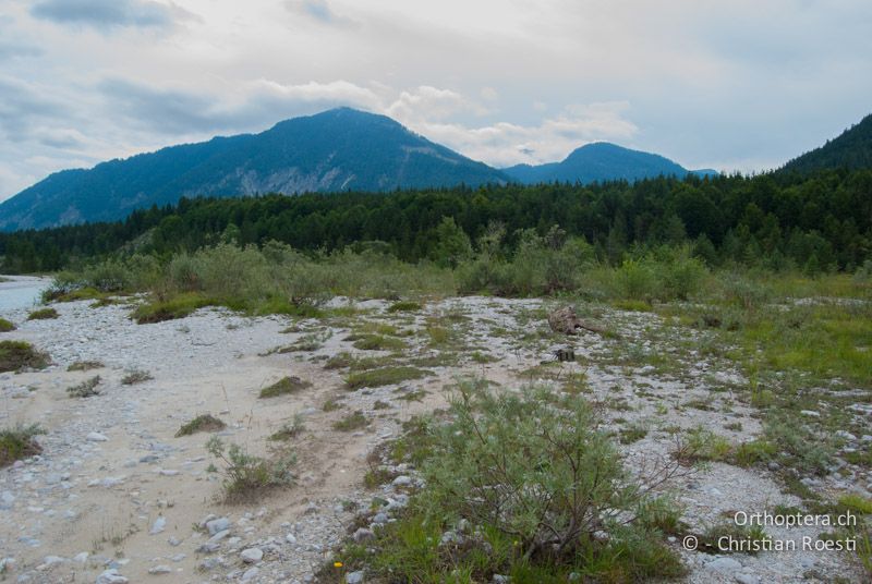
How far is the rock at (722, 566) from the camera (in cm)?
400.4
